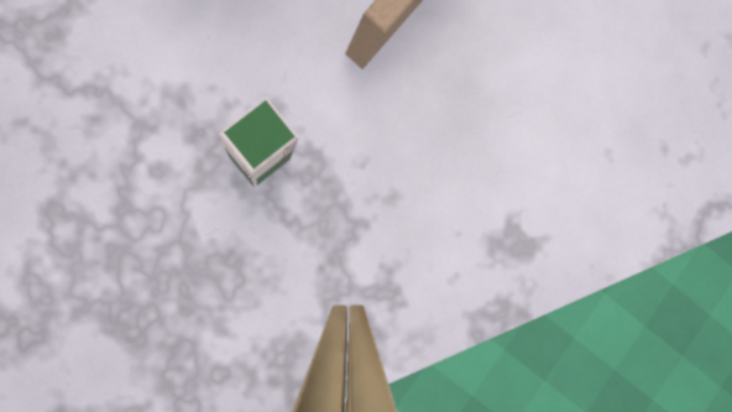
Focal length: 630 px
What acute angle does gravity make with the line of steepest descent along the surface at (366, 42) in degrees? about 0°
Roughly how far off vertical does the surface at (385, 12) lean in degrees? about 90°
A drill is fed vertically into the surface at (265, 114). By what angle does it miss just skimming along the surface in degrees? about 90°
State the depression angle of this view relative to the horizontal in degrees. about 80°
